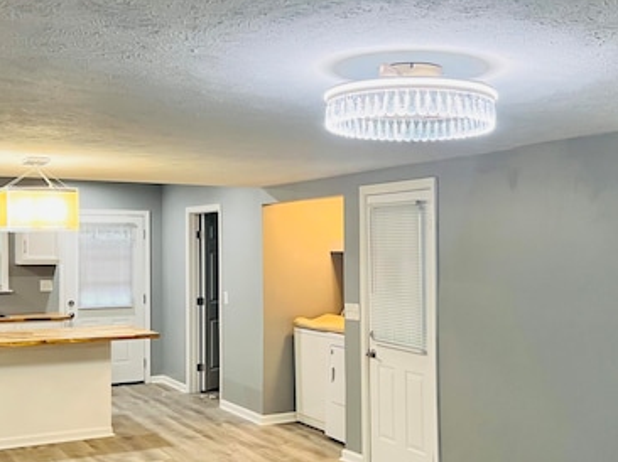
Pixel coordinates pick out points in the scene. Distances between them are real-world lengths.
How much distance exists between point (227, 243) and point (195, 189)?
3.49 ft

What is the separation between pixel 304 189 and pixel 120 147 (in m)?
2.44

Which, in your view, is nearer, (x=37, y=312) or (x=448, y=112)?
(x=448, y=112)

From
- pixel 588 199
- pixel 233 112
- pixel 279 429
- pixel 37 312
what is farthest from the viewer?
pixel 37 312

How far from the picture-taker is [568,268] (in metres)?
4.10

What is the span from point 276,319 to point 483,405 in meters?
2.97

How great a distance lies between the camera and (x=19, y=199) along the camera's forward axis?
5.34 m

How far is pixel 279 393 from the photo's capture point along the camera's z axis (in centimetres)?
732

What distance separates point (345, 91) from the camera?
2.49 meters

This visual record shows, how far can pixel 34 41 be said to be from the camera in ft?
7.16

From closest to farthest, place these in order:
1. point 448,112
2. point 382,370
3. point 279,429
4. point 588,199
1. point 448,112
2. point 588,199
3. point 382,370
4. point 279,429

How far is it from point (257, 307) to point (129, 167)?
2274 mm

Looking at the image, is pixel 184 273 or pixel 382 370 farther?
pixel 184 273

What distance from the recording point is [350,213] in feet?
19.7

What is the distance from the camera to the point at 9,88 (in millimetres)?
2830

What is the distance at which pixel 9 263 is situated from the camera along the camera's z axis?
347 inches

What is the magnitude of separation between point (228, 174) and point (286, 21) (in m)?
4.10

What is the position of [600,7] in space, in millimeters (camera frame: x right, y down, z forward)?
(656, -503, 1848)

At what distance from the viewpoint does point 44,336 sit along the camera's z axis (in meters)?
6.65

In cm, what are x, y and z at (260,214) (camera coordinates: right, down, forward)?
(-42, -14, 729)

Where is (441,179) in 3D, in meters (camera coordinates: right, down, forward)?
(0.81, -0.31, 5.04)

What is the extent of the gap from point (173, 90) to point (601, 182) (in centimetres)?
218
